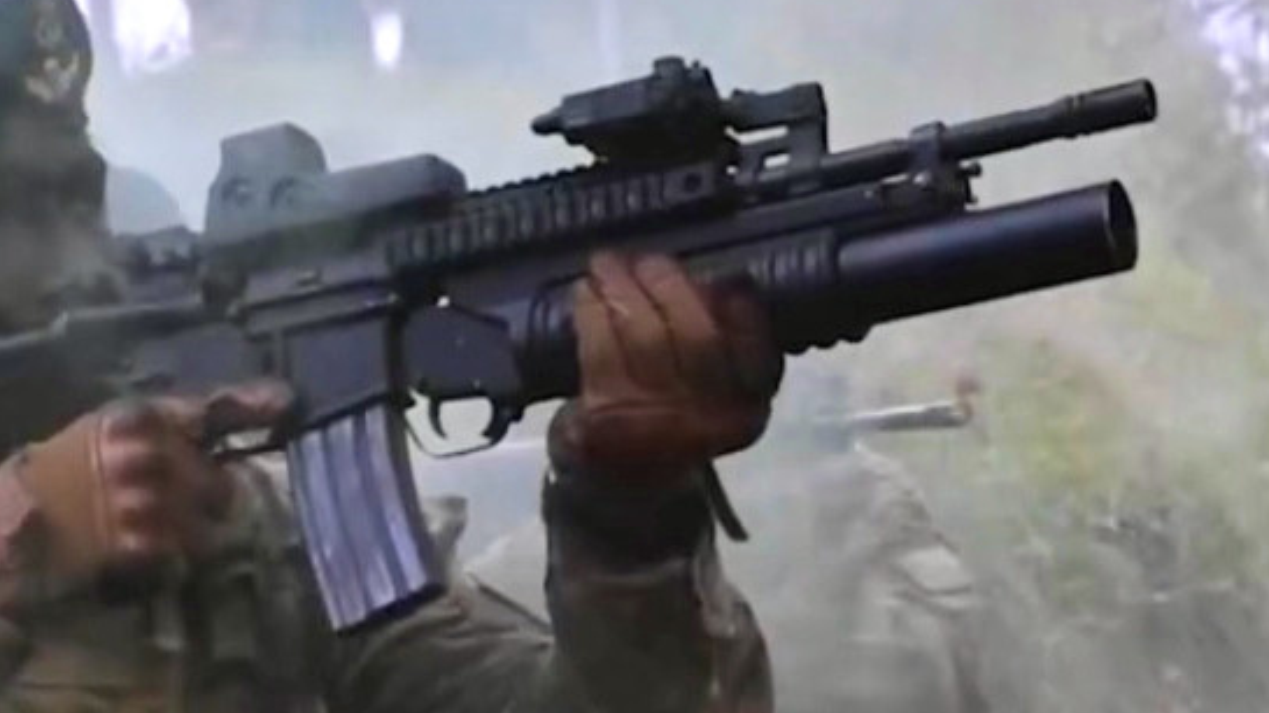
[request] Compared to 0.03 m, is the grenade launcher tube wider? Answer in JSON.
[reply] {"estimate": true}
[request] Please compute the straight-line distance between the glove at [126, 481] and the grenade launcher tube at [878, 273]. In metres, please. Answer in JSON.
[reply] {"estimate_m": 0.40}
